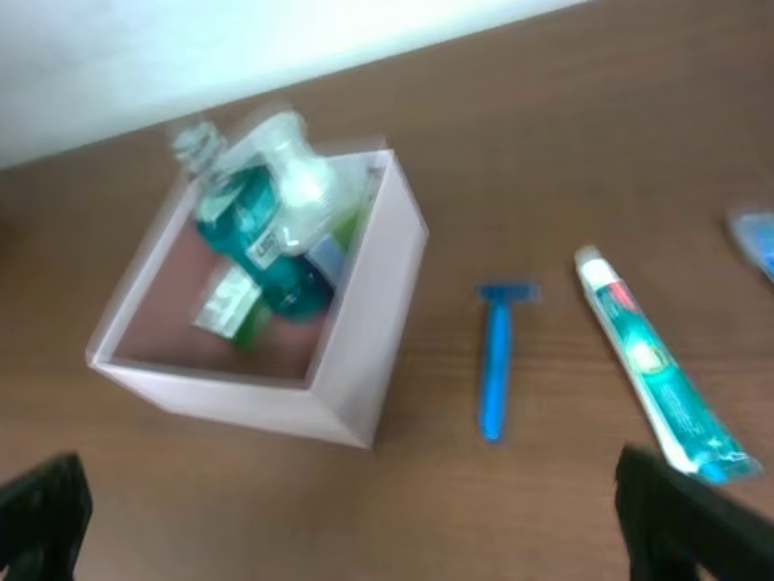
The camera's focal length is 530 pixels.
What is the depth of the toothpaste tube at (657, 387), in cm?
28.4
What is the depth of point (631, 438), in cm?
29.1
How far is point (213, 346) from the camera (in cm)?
46.5
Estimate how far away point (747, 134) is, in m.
0.370
